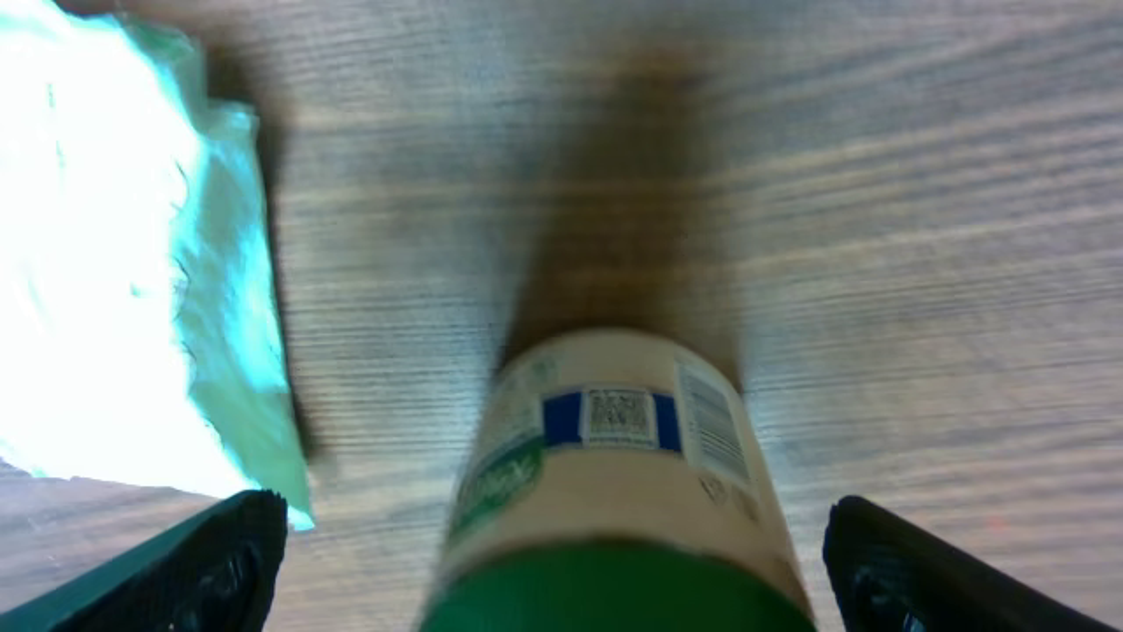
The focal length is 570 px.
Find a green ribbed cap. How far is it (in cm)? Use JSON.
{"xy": [599, 587], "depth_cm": 7.3}
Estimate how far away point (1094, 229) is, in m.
0.114
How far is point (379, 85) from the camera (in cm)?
11.1
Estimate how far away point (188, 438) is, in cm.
12.3
